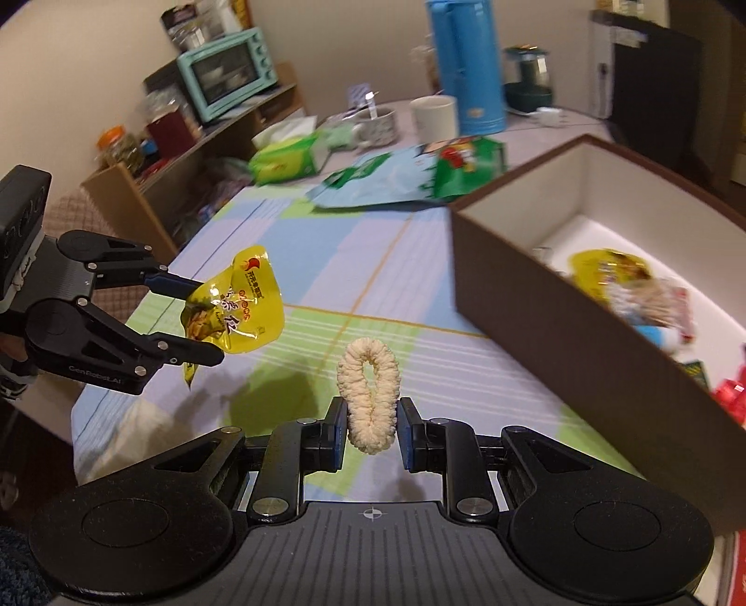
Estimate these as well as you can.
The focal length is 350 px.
Question: Of the brown box near (550,298) and the mint oven near (224,72), which sits deeper in the scene?
Answer: the mint oven

Question: How wide is the cream hair scrunchie near (368,394), so I know how far to open the claw?
Answer: ~0.025 m

Question: Would you say the cream hair scrunchie near (368,394) or the blue thermos near (468,60) is farther from the camera?
Answer: the blue thermos

Question: Quick one: depth of the green tissue pack near (289,158)?
Answer: ~0.582 m

